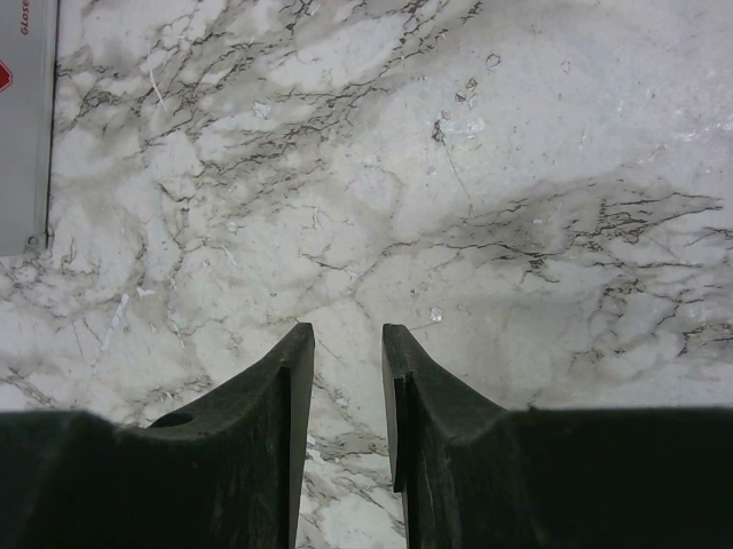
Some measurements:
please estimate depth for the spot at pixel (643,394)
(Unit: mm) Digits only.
184
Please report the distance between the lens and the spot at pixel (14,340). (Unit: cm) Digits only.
40.4
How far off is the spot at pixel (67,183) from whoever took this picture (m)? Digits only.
0.324
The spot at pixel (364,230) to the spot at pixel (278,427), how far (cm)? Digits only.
14.9
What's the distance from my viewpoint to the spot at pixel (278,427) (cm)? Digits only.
8.7
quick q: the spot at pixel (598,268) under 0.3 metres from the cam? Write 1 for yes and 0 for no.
1
